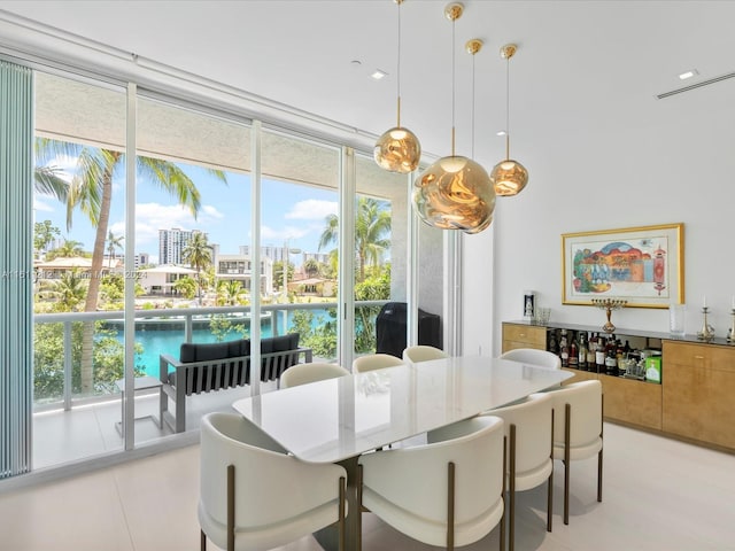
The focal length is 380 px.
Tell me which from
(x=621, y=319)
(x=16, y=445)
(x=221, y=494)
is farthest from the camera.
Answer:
(x=621, y=319)

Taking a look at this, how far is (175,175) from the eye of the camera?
409 cm

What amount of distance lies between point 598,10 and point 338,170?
2.68m

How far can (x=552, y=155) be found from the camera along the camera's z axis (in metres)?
4.47

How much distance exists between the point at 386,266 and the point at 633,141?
9.42ft

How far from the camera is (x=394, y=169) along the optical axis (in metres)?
2.28

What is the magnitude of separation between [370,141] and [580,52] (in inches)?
87.7

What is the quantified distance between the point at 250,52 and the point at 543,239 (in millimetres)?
3693

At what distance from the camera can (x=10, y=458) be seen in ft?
8.26

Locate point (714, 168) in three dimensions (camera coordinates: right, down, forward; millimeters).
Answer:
(3071, -949, 3402)

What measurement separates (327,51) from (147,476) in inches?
125

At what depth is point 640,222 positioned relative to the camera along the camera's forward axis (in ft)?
12.6

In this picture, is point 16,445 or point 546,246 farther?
point 546,246

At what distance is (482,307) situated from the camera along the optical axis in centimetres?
517

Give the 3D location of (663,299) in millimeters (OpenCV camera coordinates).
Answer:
(2836, 226, 3691)

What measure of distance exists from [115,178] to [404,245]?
3.12 metres

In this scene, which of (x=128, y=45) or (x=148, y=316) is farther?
(x=148, y=316)

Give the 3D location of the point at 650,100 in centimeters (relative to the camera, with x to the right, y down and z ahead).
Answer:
(236, -146, 321)

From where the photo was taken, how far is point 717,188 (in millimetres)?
3389

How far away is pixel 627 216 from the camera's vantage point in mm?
3938

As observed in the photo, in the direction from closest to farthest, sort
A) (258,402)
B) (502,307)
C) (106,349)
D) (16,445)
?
(258,402)
(16,445)
(106,349)
(502,307)

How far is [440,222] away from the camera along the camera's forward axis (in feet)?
6.67

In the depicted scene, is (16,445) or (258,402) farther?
(16,445)
